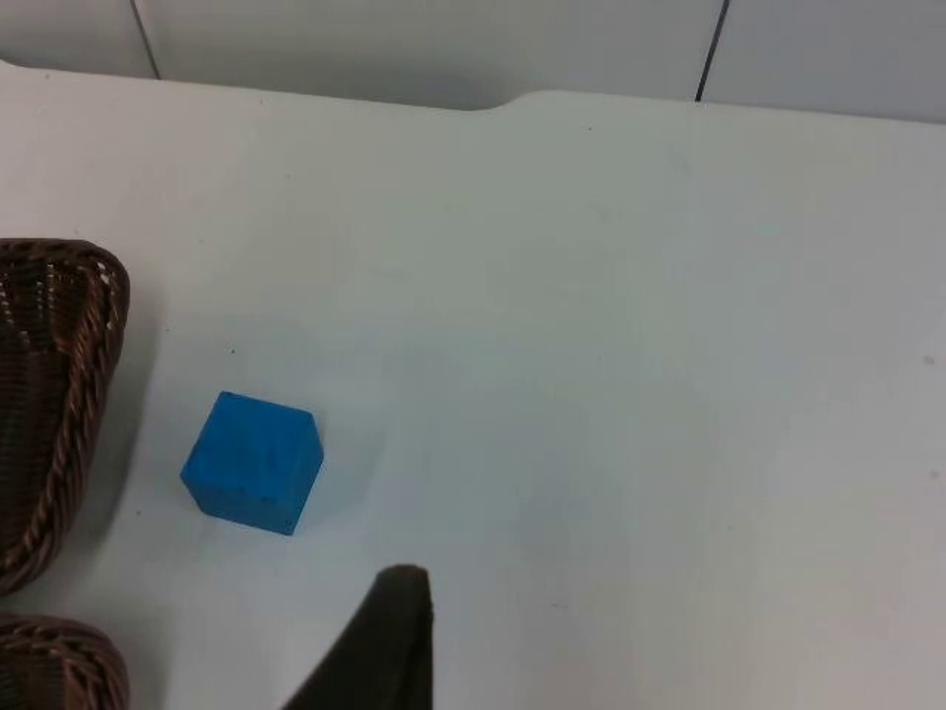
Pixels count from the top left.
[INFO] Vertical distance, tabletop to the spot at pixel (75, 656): 68 mm
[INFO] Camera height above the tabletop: 440 mm
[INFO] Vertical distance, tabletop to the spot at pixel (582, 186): 0 mm
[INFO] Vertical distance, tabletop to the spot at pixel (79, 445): 65 mm
